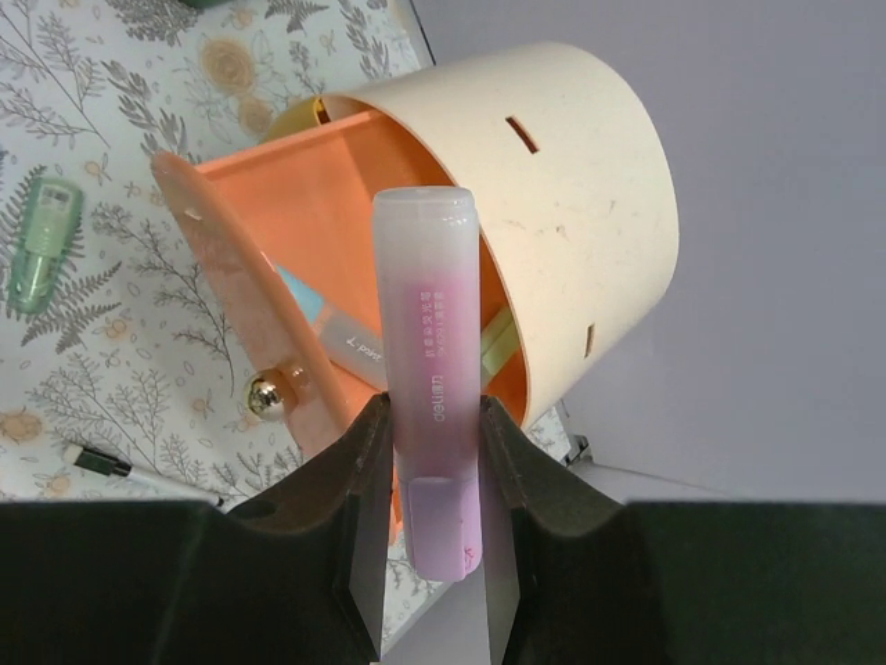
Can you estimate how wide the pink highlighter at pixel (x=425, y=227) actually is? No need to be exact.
0.02 m
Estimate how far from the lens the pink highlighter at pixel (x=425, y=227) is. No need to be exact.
0.11 m
